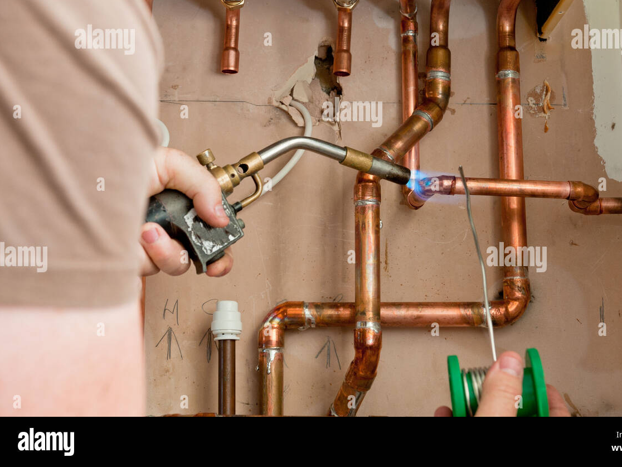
Estimate the camera's range to the solder wire. I need it in centimetres. Just the number.
74.7
What's the distance from my viewpoint to the green plastic reel (centimetres)? Just the number.
62.5
What's the camera depth reading for the vertical copper pipe at pixel (370, 213) (centimetres)? Just the number.
88.8
Tell me the distance between pixel (557, 208) and the green plastic reel at pixel (528, 393). I need it in centimetres. Just the number.
36.0
Please give distance of the vertical copper pipe at pixel (370, 213) from the horizontal copper pipe at pixel (345, 319). I need it in centimetres. Just the number.
10.3
What is the Euclidean distance between the solder wire at pixel (481, 261) and pixel (283, 219) (centimetres)? Just the number.
27.1
Estimate the distance from the camera to pixel (538, 241). I need it in centimetres. Just the number.
95.1
